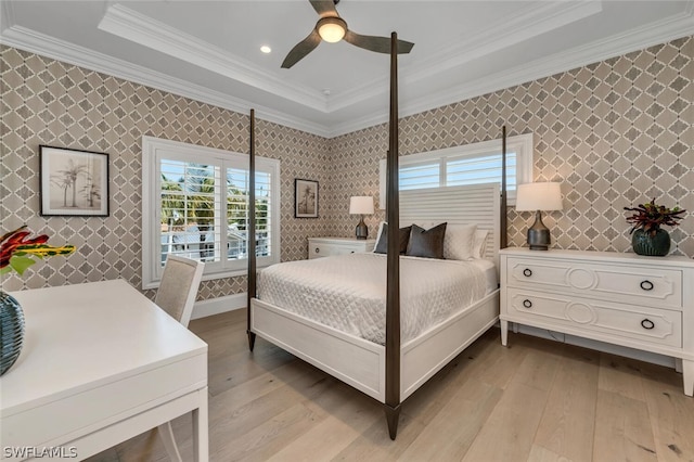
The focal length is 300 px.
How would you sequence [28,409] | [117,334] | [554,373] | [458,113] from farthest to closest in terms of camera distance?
[458,113] > [554,373] > [117,334] > [28,409]

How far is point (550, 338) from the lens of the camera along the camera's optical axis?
9.85 feet

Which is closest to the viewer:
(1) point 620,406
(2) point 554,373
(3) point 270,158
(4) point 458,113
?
(1) point 620,406

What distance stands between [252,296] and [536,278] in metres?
2.56

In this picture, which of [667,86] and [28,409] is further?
[667,86]

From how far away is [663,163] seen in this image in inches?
99.3

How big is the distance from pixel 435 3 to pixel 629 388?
3.26m

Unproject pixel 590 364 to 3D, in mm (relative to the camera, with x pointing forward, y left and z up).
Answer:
(2496, -2033, -1119)

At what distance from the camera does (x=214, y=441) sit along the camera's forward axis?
1.63m

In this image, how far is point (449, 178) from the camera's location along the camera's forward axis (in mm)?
3756

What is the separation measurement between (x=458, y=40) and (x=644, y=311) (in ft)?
9.13

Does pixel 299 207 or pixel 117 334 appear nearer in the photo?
pixel 117 334

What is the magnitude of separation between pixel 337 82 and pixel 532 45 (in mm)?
2134

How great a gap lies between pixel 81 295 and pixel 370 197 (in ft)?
11.0

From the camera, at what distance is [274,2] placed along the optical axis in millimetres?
2418

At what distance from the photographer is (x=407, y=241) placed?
344 centimetres

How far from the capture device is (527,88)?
125 inches

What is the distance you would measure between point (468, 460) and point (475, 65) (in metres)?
3.35

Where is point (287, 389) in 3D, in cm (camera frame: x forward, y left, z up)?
(215, 42, -114)

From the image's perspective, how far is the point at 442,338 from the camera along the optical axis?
2.11 m

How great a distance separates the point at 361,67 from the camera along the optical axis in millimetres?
3430

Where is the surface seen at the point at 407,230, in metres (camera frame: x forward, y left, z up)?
(3.50, -0.71, 0.01)
